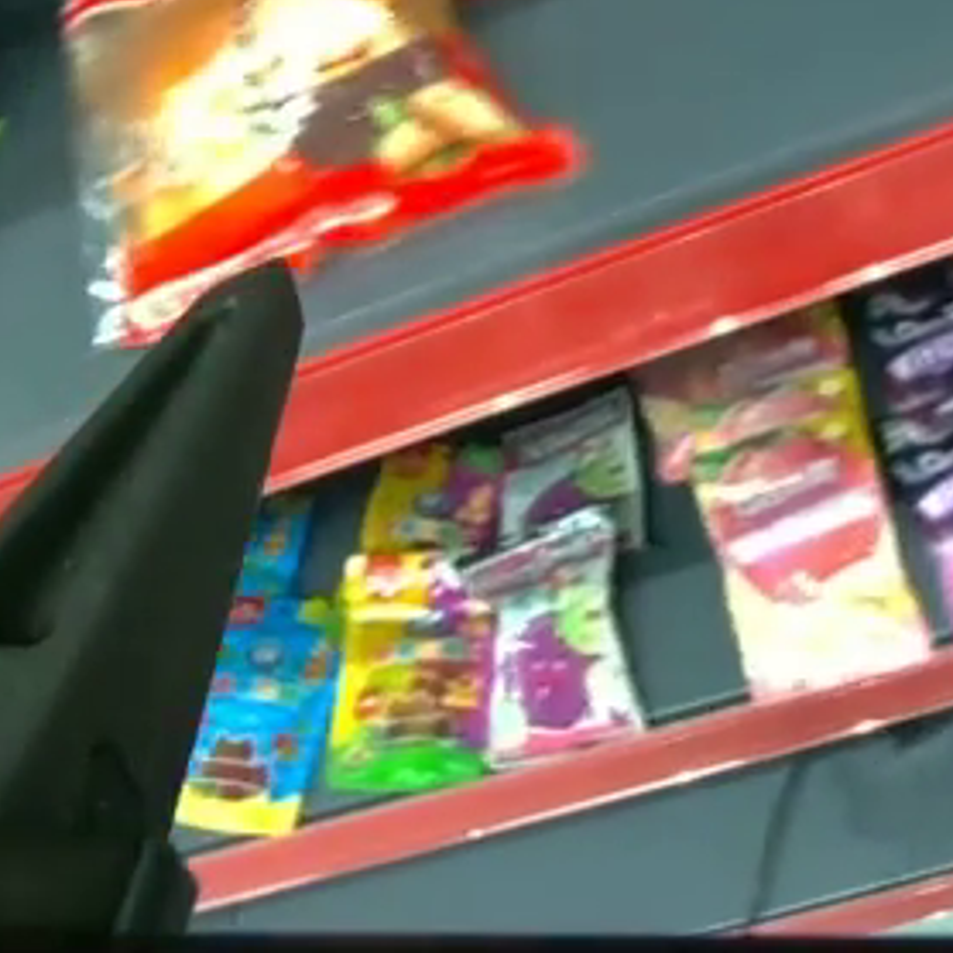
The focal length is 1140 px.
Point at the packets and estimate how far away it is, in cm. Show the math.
Location: (810, 491)
Edge pixels: (708, 528), (883, 480)
Span in pixels = √((883 - 708)² + (528 - 480)²) = 181 px
Physical span ≈ 11.0 cm
Depth = focal length · physical span / span in pixels = 1140 · 11.0 / 181 = 69.3 cm
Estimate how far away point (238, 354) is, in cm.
11.1
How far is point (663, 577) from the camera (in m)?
0.725
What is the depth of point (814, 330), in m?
0.766
